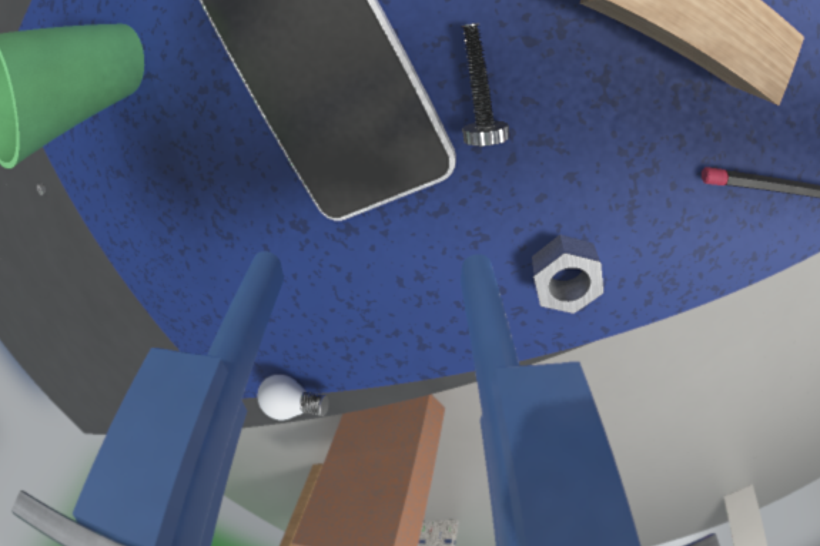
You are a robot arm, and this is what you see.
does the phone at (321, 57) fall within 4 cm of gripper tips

no

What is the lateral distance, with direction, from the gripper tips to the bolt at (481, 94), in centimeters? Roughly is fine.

right 4 cm

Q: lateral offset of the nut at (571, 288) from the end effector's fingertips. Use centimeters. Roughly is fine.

right 9 cm

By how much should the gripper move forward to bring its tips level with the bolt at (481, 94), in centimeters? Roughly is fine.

5 cm

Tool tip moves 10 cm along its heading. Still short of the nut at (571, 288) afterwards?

no

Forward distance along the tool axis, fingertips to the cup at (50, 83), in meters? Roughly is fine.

0.04 m

